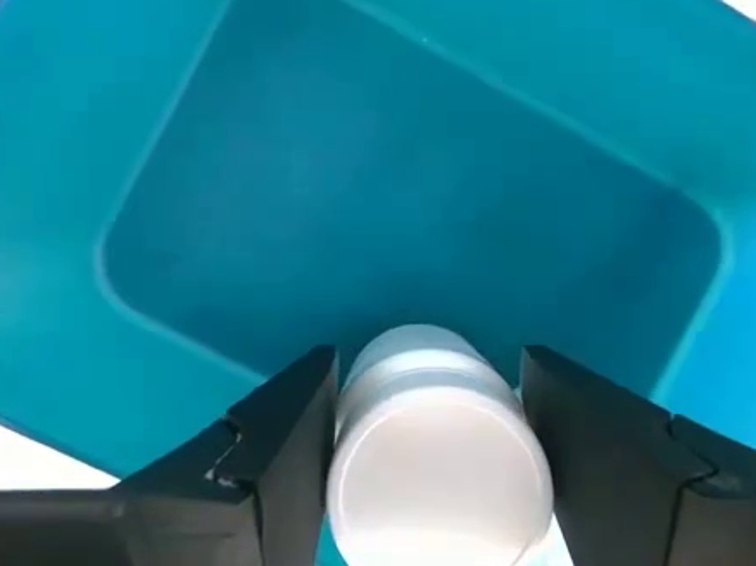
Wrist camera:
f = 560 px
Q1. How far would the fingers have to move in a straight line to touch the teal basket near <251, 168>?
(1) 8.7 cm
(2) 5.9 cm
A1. (1) 8.7 cm

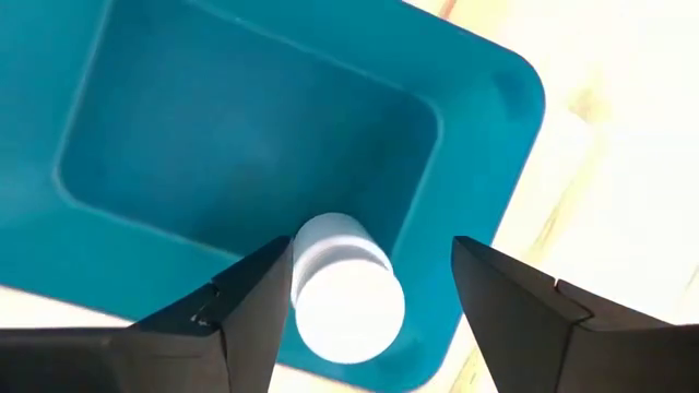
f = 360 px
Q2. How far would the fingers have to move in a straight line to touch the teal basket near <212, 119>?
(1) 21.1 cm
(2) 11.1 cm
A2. (2) 11.1 cm

